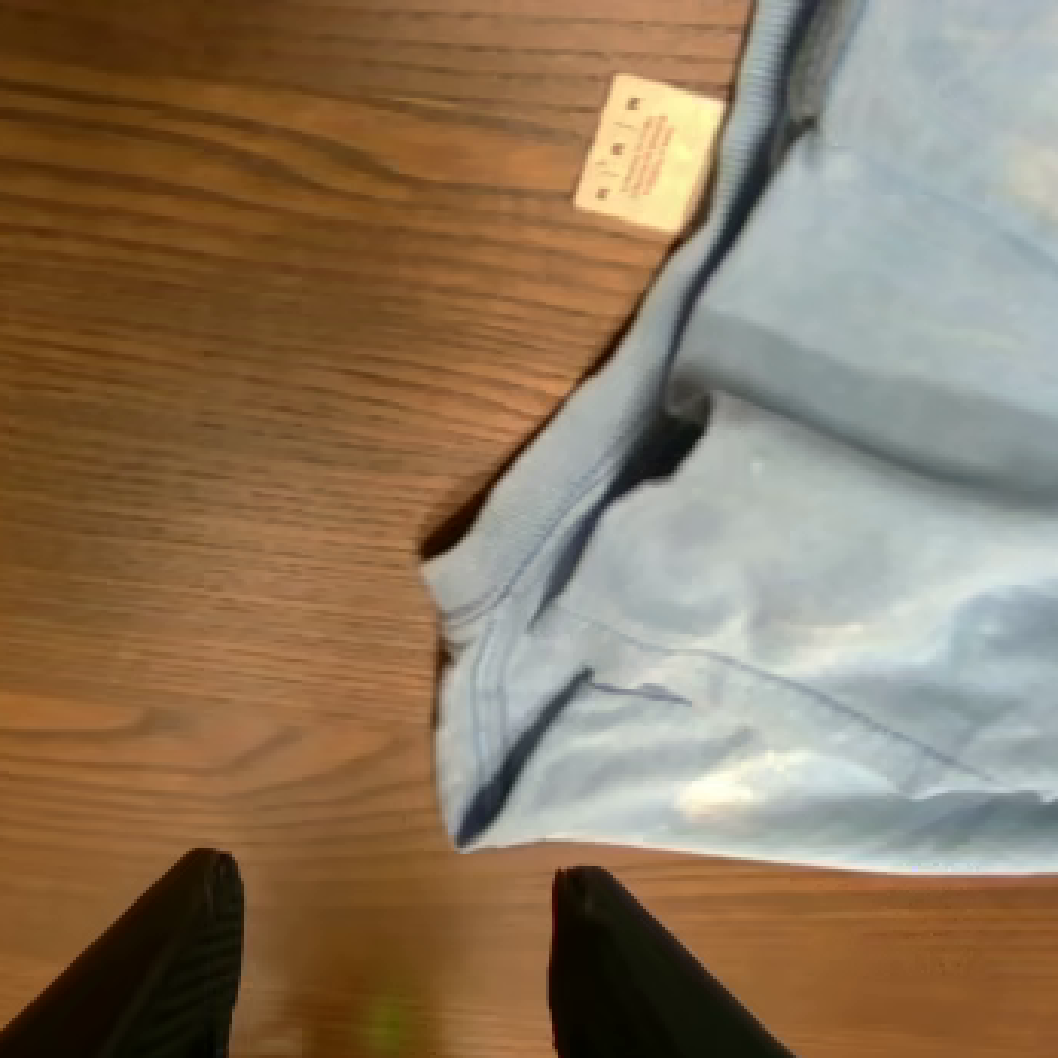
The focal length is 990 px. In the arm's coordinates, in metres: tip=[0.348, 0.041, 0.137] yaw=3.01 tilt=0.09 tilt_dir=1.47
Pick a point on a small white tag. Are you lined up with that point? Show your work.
Small white tag: at (654, 150)
Spot straight below the gripper: (401, 360)
Offset right in the picture ≈ 0.051 m
Offset up in the picture ≈ 0.044 m
Picture right, in the arm's axes = (cos(yaw), sin(yaw)) = (cos(3.01), sin(3.01)) = (-0.991, 0.131)
Picture up, in the arm's axes = (-sin(yaw), cos(yaw)) = (-0.131, -0.991)
Move = offset right × picture right + offset up × picture up = 0.051 × (-0.991, 0.131) + 0.044 × (-0.131, -0.991) = (-0.056, -0.037) m
New position = tip + move = (0.348, 0.041) + (-0.056, -0.037) = (0.292, 0.004) m
Distance to move = √((-0.056)² + (-0.037)²) = 0.067 m
Lined up (within 0.02 m)? 0.067 ≥ 0.02, so no
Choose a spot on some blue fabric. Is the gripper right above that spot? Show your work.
Blue fabric: at (904, 583)
Spot straight below the gripper: (401, 360)
Offset right in the picture ≈ 0.128 m
Offset up in the picture ≈ -0.059 m
Picture right, in the arm's axes = (cos(yaw), sin(yaw)) = (cos(3.01), sin(3.01)) = (-0.991, 0.131)
Picture up, in the arm's axes = (-sin(yaw), cos(yaw)) = (-0.131, -0.991)
Move = offset right × picture right + offset up × picture up = 0.128 × (-0.991, 0.131) + (-0.059) × (-0.131, -0.991) = (-0.119, 0.075) m
New position = tip + move = (0.348, 0.041) + (-0.119, 0.075) = (0.229, 0.116) m
Distance to move = √((-0.119)² + 0.075²) = 0.141 m
Lined up (within 0.02 m)? 0.141 ≥ 0.02, so no
